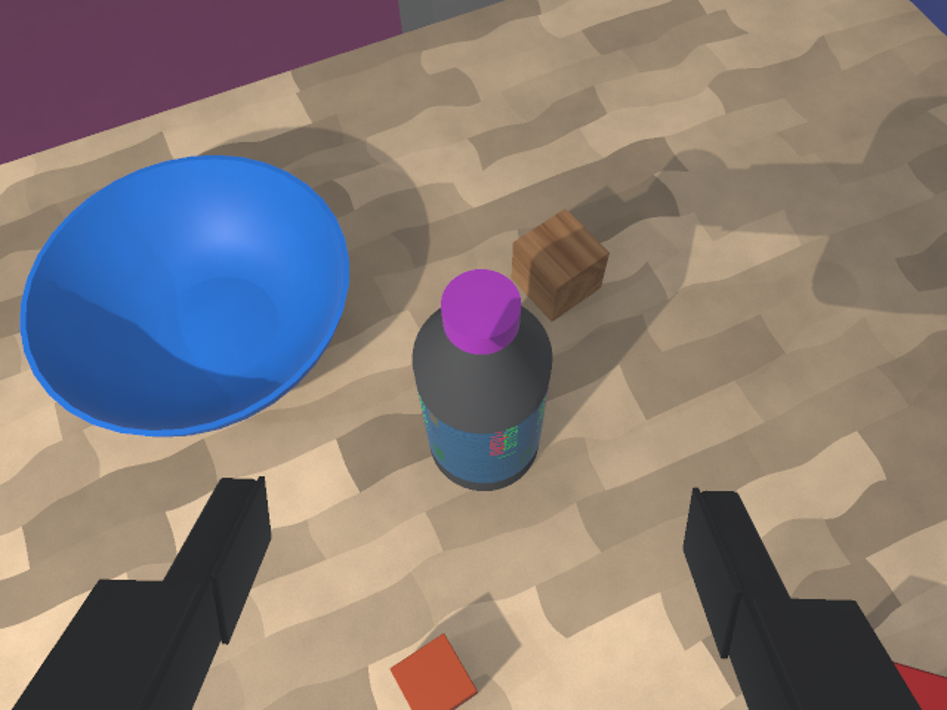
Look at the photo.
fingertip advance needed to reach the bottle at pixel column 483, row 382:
11.7 centimeters
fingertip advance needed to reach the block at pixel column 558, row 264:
25.1 centimeters
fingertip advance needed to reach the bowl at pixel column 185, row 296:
27.2 centimeters
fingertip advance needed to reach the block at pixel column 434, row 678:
9.4 centimeters
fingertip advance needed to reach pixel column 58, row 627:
12.9 centimeters
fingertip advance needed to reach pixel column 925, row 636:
12.8 centimeters
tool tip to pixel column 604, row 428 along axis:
21.1 centimeters
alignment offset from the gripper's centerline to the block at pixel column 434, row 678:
left 2.0 centimeters / down 15.9 centimeters
